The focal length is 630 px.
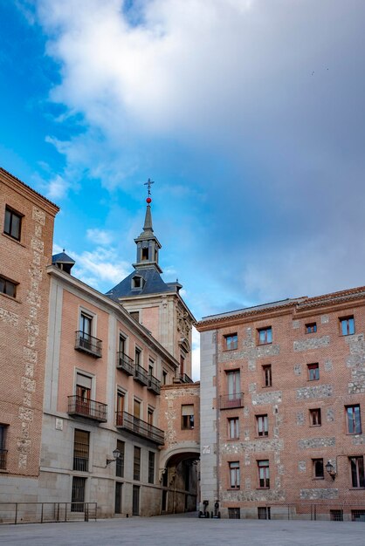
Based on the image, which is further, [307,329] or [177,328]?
[177,328]

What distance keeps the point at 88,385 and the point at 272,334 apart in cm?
1140

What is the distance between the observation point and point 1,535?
17.8 meters

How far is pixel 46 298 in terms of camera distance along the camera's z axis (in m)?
31.9

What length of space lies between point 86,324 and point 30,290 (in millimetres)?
5556

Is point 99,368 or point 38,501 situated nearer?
point 38,501

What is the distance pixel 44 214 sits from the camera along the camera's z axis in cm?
3272

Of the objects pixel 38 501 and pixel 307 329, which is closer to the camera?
pixel 38 501

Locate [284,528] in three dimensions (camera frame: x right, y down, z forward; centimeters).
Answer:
(384, 964, 2388)

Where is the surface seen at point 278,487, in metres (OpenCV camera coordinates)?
(5.34, 11.86, 35.00)

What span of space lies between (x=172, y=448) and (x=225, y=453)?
6.57 m

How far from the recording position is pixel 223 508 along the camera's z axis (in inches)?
1436

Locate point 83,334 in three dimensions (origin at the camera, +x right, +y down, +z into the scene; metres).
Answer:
(-5.39, 3.35, 34.41)

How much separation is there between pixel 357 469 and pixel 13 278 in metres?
20.0

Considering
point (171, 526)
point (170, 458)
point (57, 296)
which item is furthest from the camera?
point (170, 458)

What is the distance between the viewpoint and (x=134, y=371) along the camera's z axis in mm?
40031

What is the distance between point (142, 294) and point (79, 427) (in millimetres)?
28005

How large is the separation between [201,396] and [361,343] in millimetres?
10765

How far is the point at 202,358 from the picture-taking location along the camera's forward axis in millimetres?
40500

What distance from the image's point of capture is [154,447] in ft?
141

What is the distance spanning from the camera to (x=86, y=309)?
115ft

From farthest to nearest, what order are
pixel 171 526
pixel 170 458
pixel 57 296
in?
pixel 170 458
pixel 57 296
pixel 171 526

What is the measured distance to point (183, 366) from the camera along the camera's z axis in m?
60.2
